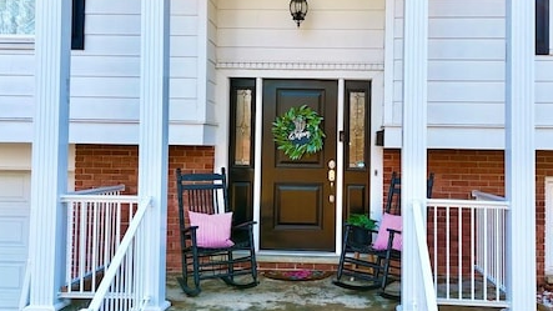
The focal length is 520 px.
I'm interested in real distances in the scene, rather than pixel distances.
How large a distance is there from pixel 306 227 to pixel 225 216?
1050mm

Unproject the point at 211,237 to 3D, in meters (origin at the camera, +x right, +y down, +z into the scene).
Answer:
(-0.51, 0.65, 4.23)

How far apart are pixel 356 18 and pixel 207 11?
140 centimetres

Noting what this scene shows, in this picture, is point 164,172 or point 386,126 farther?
point 386,126

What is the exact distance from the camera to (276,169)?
5092 millimetres

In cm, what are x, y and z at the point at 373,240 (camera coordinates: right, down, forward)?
(88, 77, 467)

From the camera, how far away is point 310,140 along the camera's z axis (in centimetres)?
502

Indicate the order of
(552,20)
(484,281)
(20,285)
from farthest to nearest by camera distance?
1. (20,285)
2. (552,20)
3. (484,281)

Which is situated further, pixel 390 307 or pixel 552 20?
pixel 552 20

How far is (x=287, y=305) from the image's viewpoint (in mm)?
3667

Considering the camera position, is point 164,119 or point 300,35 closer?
point 164,119

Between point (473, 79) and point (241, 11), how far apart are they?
7.51 feet

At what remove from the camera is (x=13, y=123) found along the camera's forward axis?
4.87m

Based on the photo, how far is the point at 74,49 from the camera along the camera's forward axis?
16.0 ft

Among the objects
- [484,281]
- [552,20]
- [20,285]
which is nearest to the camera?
[484,281]

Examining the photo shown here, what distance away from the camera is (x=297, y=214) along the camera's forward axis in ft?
16.6

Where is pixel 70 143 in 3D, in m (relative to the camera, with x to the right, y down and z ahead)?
(-1.87, -0.12, 4.93)

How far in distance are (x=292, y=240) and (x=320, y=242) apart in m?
0.27

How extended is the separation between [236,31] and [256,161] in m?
1.28

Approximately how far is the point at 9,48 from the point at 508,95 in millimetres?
4283

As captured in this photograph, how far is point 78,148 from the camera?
5.06 m

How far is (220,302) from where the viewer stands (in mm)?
3718

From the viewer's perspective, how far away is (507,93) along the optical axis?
3308 mm
